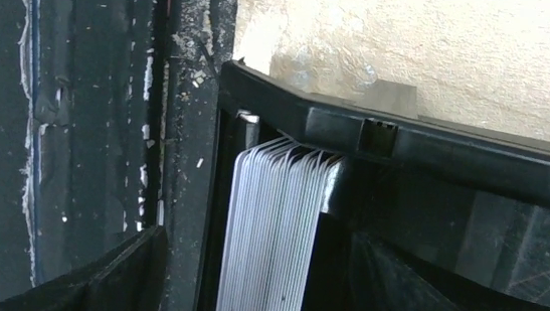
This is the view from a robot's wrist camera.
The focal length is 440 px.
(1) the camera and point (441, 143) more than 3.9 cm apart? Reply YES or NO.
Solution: YES
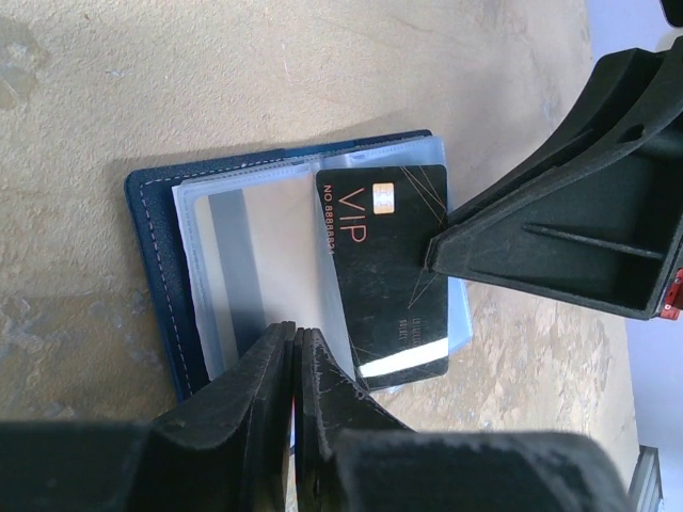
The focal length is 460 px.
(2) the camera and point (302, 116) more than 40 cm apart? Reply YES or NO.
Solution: NO
